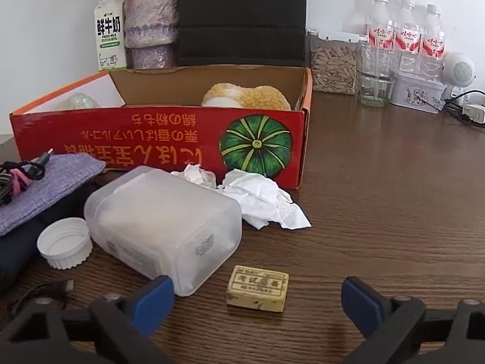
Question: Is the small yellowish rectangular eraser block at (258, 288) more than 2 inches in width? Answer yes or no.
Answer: no

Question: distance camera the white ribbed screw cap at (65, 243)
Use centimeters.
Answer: Close to 18.6 centimeters.

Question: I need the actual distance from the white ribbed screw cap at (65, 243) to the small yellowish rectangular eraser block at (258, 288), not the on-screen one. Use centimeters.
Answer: That's roughly 13.4 centimeters.

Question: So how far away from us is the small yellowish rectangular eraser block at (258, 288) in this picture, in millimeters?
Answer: I'd say 166 millimeters.

